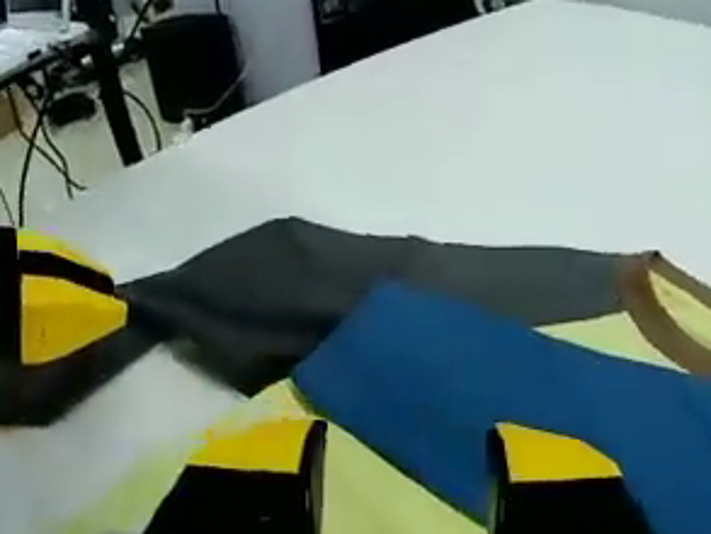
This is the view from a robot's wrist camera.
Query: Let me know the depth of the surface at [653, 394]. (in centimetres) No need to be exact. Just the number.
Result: 20
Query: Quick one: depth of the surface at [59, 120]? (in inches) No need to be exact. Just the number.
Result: 119
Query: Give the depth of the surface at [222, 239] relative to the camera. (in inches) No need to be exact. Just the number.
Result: 13
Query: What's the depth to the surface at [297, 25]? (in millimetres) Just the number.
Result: 1928
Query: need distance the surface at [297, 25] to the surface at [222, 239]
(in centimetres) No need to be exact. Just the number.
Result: 186
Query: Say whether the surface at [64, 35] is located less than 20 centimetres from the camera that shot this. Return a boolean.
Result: false
